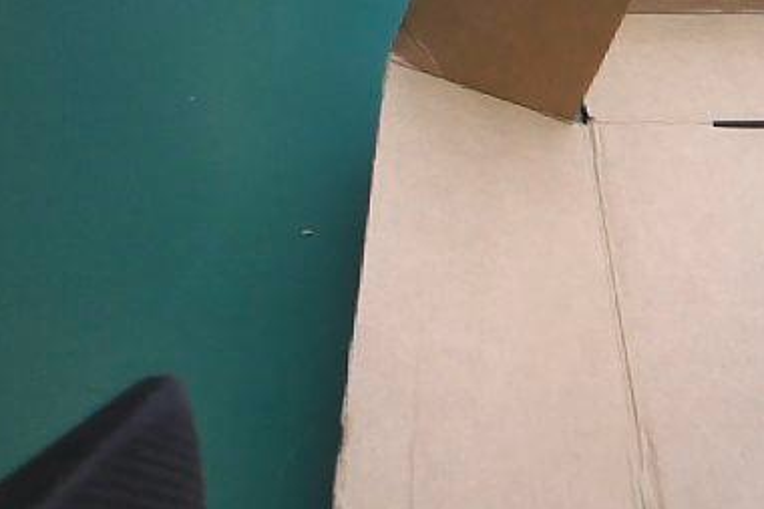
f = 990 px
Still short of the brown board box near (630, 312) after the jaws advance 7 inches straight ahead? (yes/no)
Yes

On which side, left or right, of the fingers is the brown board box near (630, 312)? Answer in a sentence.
Horizontally, the brown board box near (630, 312) is offset from the gripper to the right.

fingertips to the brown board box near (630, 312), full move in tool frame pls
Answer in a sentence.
In the end effector's own frame, reaching the brown board box near (630, 312) takes a move of 1.6 inches to the right, 4.2 inches down and 8.9 inches forward.

